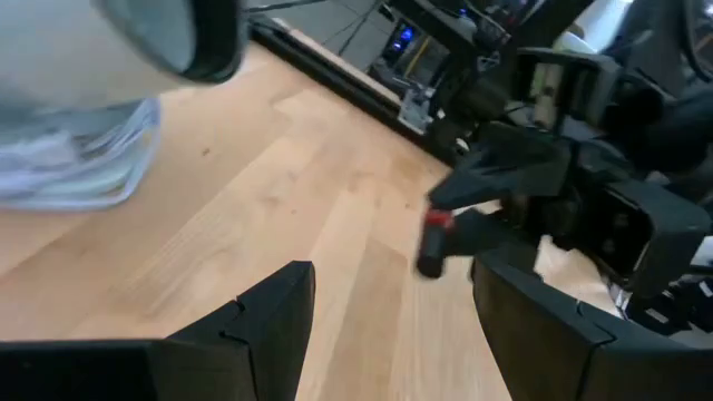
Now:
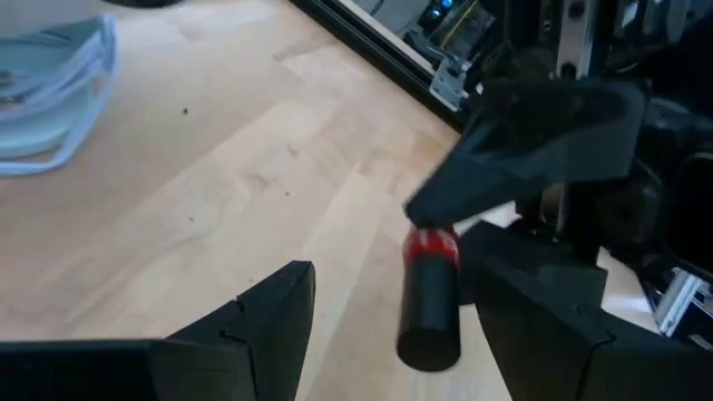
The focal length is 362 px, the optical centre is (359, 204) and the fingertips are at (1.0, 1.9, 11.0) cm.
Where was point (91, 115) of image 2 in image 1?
[146, 159]
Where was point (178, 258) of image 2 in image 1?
[219, 264]
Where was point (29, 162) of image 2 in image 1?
[106, 197]
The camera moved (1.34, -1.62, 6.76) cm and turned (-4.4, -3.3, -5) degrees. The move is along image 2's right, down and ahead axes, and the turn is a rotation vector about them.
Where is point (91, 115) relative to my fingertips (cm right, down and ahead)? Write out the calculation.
Same point in image 1: (146, 159)
Lens distortion: small
With the camera's turn undone = (146, 159) rotated by (4.4, 3.3, 5) degrees = (176, 115)
Parallax in x = 176 − 91 = 85 px
Pixels from centre = 176 − 359 = -183 px
Depth = (focal length × move right − pixels from centre × move ahead) ÷ parallax = (362 × 1.34 − (-183) × 6.76) ÷ 85 = (485.08 − (-1237.08)) ÷ 85 = 1722.16 ÷ 85 = 20.3 cm
Right of the camera = (x − centre x) × depth ÷ focal length = (91 − 359) × 20.3 ÷ 362 = -15.0 cm
Down from the camera = (y − centre y) × depth ÷ focal length = (115 − 204) × 20.3 ÷ 362 = -5.0 cm
Offset = (right, down, depth) − fingertips = (-15.0, -5.0, 20.3) − (1.0, 1.9, 11.0) = (-16.0, -6.9, 9.3) cm
Between the fingers? no
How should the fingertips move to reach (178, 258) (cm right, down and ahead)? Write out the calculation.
Same point in image 1: (219, 264)
Lens distortion: small
With the camera's turn undone = (219, 264) rotated by (4.4, 3.3, 5) degrees = (240, 224)
Parallax in x = 240 − 178 = 62 px
Pixels from centre = 240 − 359 = -119 px
Depth = (focal length × move right − pixels from centre × move ahead) ÷ parallax = (362 × 1.34 − (-119) × 6.76) ÷ 62 = (485.08 − (-804.44)) ÷ 62 = 1289.52 ÷ 62 = 20.8 cm
Right of the camera = (x − centre x) × depth ÷ focal length = (178 − 359) × 20.8 ÷ 362 = -10.4 cm
Down from the camera = (y − centre y) × depth ÷ focal length = (258 − 204) × 20.8 ÷ 362 = 3.1 cm
Offset = (right, down, depth) − fingertips = (-10.4, 3.1, 20.8) − (1.0, 1.9, 11.0) = (-11.4, 1.2, 9.8) cm
Between the fingers? no
